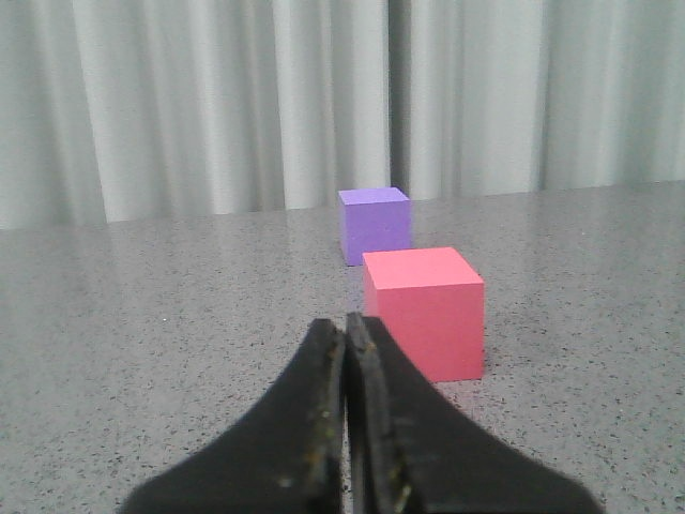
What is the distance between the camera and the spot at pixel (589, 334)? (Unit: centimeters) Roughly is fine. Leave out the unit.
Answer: 35
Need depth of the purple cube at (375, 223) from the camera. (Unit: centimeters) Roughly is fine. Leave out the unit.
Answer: 48
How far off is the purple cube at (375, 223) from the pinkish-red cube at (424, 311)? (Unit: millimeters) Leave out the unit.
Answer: 201
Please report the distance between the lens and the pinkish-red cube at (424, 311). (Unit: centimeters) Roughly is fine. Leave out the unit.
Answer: 29
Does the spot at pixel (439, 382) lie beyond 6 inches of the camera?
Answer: yes
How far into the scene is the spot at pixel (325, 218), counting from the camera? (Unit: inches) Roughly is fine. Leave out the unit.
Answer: 26
